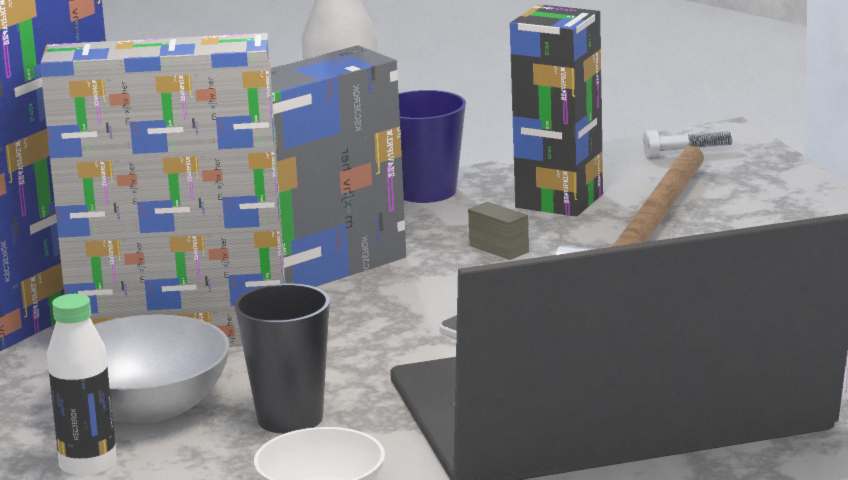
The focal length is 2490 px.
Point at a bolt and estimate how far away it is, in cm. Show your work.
Position in the image: (682, 141)
Edge pixels: (643, 144), (731, 144)
Size in pixels = 731 - 643 = 88 px
Physical size ≈ 9.9 cm
Distance from the camera = focal length · physical size / size in pixels = 2490 · 9.9 / 88 = 280.1 cm
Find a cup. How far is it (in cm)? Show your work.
Position in the image: (430, 143)
Edge pixels: (431, 90), (437, 201)
Size in pixels = √((437 - 431)² + (201 - 90)²) = 111 px
Physical size ≈ 12.2 cm
Distance from the camera = focal length · physical size / size in pixels = 2490 · 12.2 / 111 = 273.7 cm
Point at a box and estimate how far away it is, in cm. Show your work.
Position in the image: (557, 109)
Edge pixels: (512, 111), (601, 109)
Size in pixels = √((601 - 512)² + (111 - 109)²) = 89 px
Physical size ≈ 9.3 cm
Distance from the camera = focal length · physical size / size in pixels = 2490 · 9.3 / 89 = 260.2 cm
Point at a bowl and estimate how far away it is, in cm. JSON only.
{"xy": [160, 361], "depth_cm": 220.0}
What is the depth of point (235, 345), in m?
2.265
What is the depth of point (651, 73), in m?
5.523
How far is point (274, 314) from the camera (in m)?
2.121
